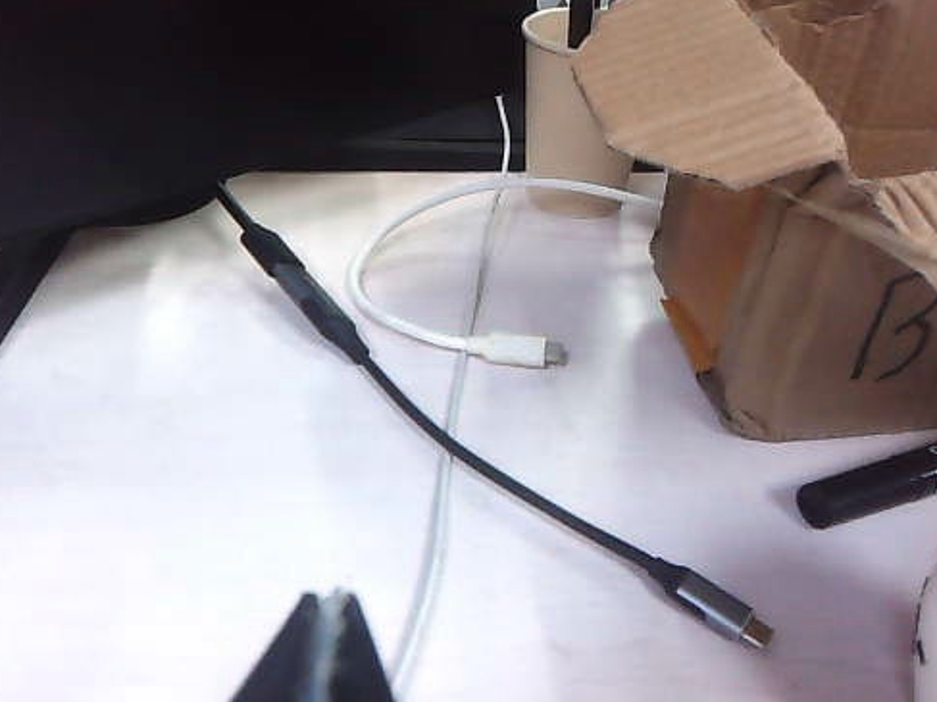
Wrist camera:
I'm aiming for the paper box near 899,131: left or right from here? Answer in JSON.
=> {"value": "right"}
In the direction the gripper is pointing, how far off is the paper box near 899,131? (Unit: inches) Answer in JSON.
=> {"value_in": 10.6}
